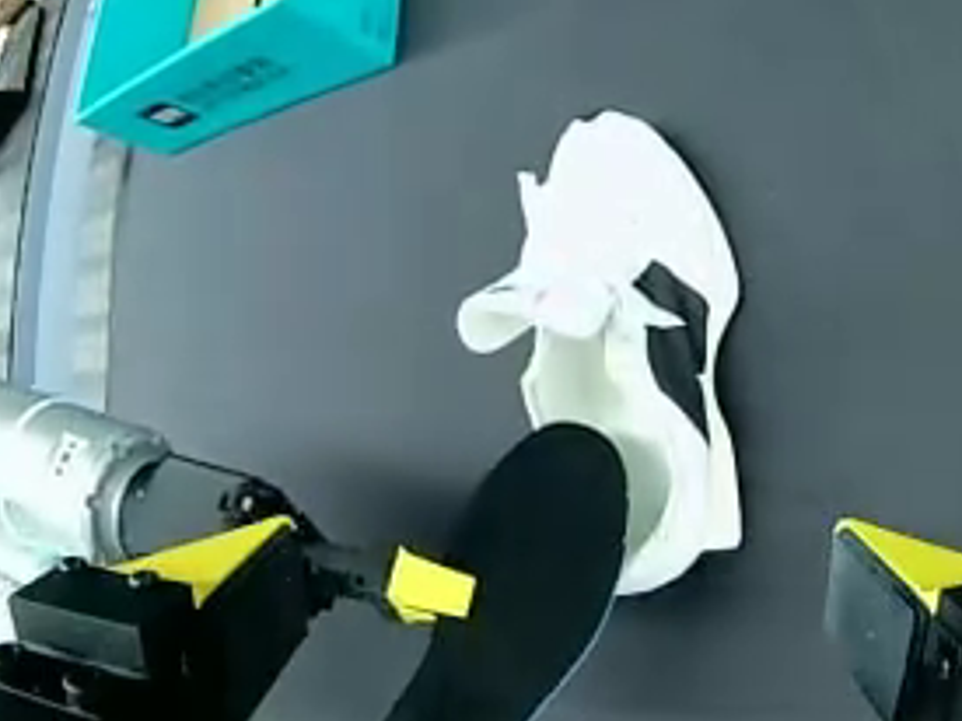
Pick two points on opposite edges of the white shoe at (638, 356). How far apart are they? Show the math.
Physical size ≈ 24.6 cm
Opposite edges: (525, 173), (741, 521)
Size in the image = √((741 - 525)² + (521 - 173)²) = 410 px
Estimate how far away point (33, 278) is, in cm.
105.6
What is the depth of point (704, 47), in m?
0.488
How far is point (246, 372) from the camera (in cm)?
65.2
